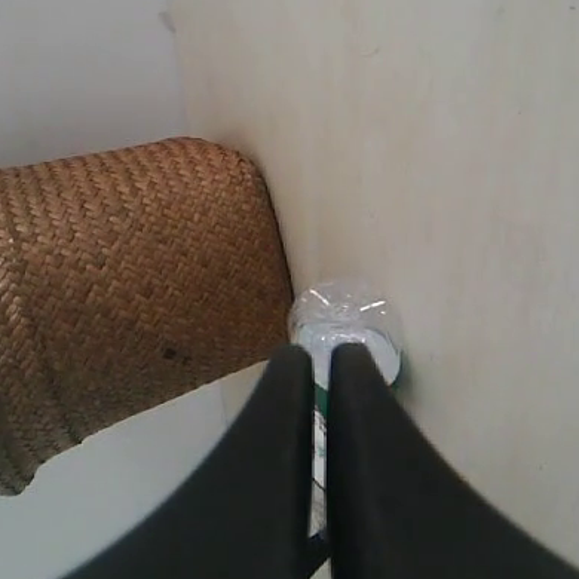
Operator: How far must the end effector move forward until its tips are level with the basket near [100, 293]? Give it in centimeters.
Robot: approx. 33.6 cm
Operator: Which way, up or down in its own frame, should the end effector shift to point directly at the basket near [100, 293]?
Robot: down
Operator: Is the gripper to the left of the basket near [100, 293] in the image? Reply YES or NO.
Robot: NO
